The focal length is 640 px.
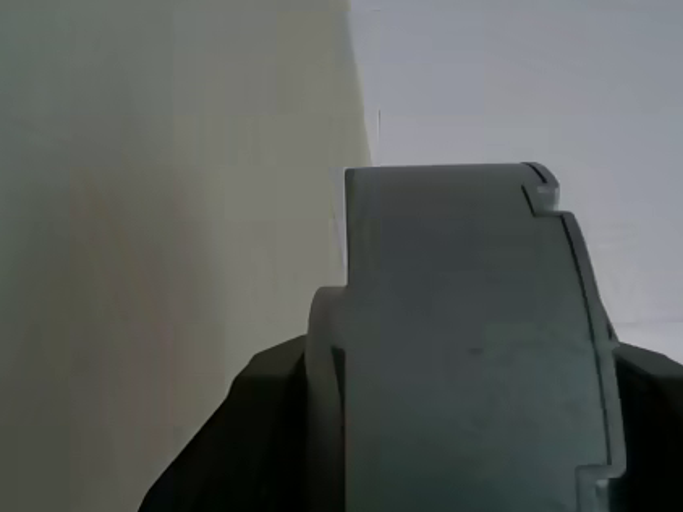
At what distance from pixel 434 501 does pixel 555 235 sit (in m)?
0.037

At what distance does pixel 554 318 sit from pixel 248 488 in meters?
0.038

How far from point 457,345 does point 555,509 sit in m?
0.020

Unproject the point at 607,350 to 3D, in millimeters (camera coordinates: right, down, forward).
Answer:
(30, 11, 69)

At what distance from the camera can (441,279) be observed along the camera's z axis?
0.077 metres

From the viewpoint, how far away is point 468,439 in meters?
0.065

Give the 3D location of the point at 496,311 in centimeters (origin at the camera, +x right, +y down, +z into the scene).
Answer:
(1.8, 0.7, 7.3)

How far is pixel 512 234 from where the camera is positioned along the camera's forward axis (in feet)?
0.266

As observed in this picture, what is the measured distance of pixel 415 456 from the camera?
0.065 m

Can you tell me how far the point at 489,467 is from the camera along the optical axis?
0.207ft

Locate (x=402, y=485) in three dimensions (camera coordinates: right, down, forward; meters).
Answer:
(0.006, 0.023, 0.063)

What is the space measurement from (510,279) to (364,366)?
0.069ft

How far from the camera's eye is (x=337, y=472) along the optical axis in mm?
72

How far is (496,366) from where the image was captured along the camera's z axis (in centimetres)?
6.9

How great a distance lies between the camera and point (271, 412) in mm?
70

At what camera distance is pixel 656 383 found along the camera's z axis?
7.0cm

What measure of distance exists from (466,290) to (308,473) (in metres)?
0.029

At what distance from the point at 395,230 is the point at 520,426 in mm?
30
